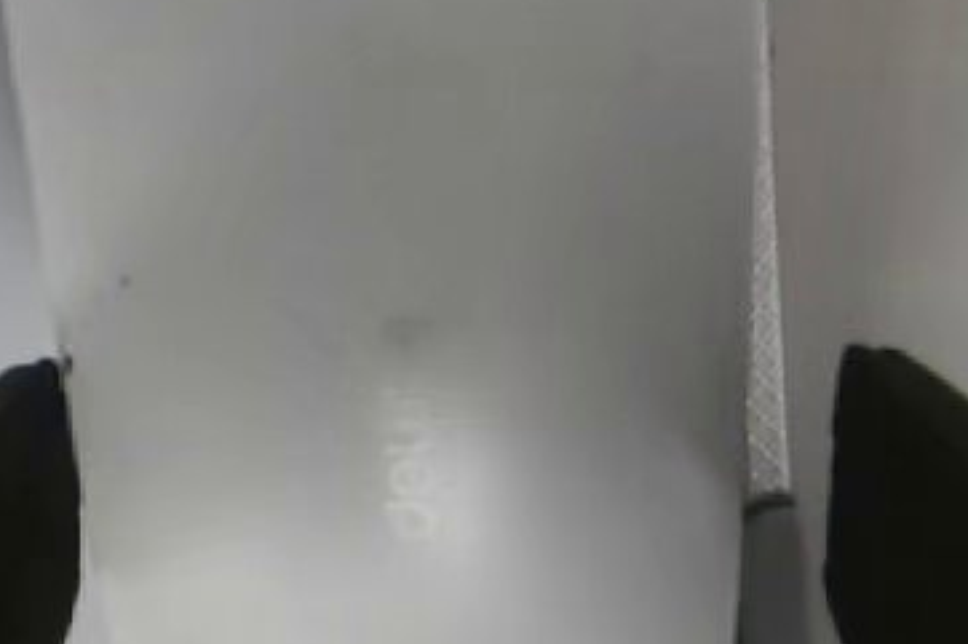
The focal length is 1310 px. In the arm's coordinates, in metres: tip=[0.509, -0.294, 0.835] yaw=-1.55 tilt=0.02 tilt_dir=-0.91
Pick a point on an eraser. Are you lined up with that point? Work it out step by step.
Eraser: at (381, 167)
Spot straight below the gripper: (440, 256)
Offset right in the image ≈ -0.006 m
Offset up in the image ≈ 0.026 m
Image right, in the arm's axes = (cos(yaw), sin(yaw)) = (cos(-1.55), sin(-1.55)) = (0.021, -1.000)
Image up, in the arm's axes = (-sin(yaw), cos(yaw)) = (1.000, 0.021)
Move = offset right × image right + offset up × image up = -0.006 × (0.021, -1.000) + 0.026 × (1.000, 0.021) = (0.026, 0.007) m
Target = tip + move = (0.509, -0.294) + (0.026, 0.007) = (0.535, -0.287) m
Distance to move = √(0.026² + 0.007²) = 0.027 m
Lined up (within 0.02 m)? 0.027 ≥ 0.02, so no
